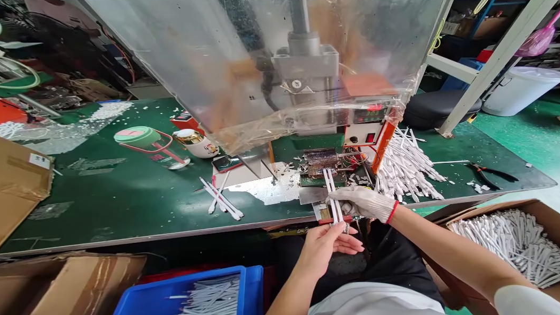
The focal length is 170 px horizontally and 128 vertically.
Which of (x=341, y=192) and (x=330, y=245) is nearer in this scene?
(x=330, y=245)

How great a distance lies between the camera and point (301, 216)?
0.418m

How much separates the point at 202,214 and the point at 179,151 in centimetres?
31.2

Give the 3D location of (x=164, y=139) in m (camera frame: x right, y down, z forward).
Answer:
(-0.337, -0.068, 0.649)

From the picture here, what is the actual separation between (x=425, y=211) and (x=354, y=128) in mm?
1223

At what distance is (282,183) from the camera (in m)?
0.510

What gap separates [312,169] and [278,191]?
0.142 metres

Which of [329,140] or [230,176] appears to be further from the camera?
[230,176]

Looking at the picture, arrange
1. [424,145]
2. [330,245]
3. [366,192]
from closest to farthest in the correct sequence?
[330,245]
[366,192]
[424,145]

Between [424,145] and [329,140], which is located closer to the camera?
[329,140]

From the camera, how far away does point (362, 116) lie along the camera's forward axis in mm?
246

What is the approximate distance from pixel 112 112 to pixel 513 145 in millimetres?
2975

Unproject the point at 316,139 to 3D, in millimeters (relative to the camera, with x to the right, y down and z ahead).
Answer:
(66, -44, 301)

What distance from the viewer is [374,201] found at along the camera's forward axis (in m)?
0.272

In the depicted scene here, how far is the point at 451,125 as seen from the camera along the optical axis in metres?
0.465

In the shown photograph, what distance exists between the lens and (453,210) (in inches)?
23.87

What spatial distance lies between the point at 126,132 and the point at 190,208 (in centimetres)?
31.1

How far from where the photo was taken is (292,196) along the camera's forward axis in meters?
0.459

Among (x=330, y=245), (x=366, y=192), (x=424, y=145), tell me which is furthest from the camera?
(x=424, y=145)

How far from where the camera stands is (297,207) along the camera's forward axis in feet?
1.390

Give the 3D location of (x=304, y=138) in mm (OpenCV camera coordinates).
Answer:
(45, -45, 306)

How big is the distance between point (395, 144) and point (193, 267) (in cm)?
156.5

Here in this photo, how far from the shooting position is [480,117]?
1408mm
